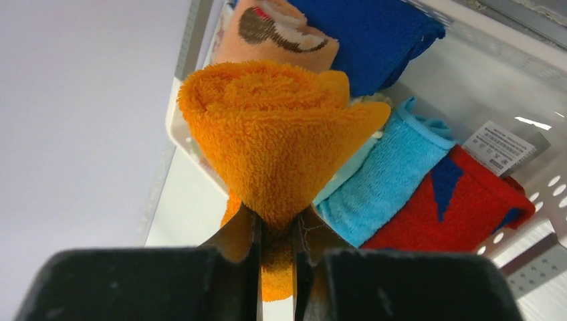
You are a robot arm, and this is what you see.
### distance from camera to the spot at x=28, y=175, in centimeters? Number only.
30.2

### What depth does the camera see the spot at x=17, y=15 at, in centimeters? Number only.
20.9

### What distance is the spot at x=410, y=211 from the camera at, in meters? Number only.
0.199

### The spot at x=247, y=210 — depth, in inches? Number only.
4.1

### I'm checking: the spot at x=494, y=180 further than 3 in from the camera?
Yes

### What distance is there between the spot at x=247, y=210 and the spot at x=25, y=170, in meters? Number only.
0.318

